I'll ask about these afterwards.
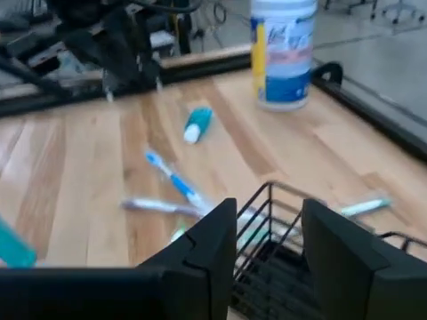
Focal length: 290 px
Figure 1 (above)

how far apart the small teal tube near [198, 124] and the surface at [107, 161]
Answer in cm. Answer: 15.6 cm
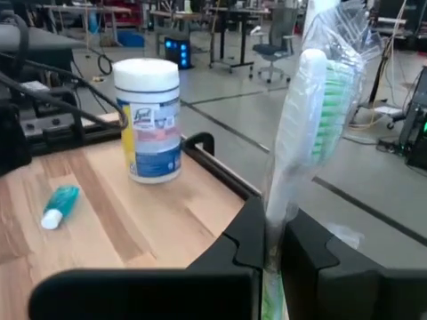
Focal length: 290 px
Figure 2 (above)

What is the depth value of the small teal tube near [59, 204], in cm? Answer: 48.2 cm
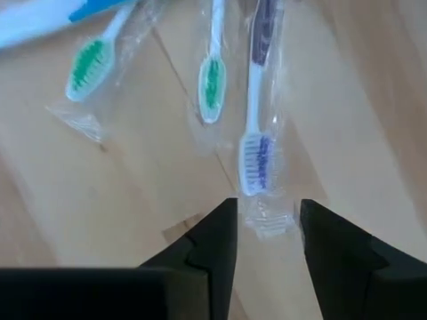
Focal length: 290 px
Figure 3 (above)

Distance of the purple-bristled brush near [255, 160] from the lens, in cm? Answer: 14.2 cm
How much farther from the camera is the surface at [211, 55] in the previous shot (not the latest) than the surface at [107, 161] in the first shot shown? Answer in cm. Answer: 497.0 cm
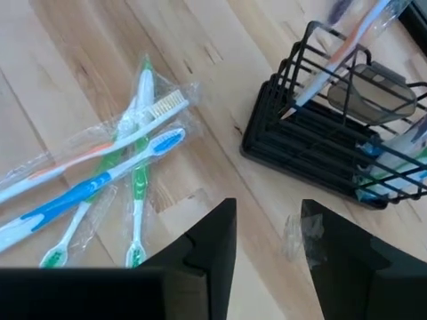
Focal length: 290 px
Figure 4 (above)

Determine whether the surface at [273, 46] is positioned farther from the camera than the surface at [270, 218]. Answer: yes
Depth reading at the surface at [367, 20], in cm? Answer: 16.9 cm
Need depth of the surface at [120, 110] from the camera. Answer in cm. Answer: 25.6 cm
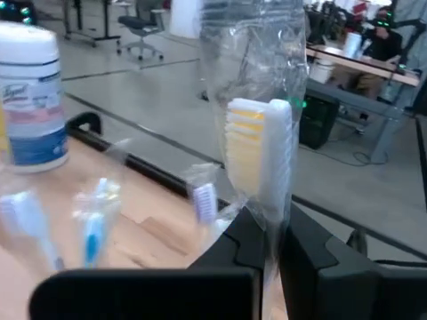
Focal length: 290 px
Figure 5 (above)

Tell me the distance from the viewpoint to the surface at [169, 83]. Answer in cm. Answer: 397.5 cm
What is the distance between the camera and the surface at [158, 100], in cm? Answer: 341.0 cm
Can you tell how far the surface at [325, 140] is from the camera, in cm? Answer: 297.1 cm
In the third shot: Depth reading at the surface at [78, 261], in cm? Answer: 15.2 cm
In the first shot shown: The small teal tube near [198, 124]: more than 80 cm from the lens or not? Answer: no
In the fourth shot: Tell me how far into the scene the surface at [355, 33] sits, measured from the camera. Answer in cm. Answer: 17.6 cm
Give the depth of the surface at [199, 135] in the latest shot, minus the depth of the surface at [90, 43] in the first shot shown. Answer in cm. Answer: 242.5 cm
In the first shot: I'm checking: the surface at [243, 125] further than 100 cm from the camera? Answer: no
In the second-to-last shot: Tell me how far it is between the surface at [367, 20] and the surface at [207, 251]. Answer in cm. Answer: 17.6 cm
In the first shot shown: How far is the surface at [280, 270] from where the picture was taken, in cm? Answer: 26.9 cm
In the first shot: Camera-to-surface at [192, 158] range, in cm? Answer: 45.4 cm
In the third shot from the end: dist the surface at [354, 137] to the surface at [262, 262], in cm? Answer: 8.4 cm
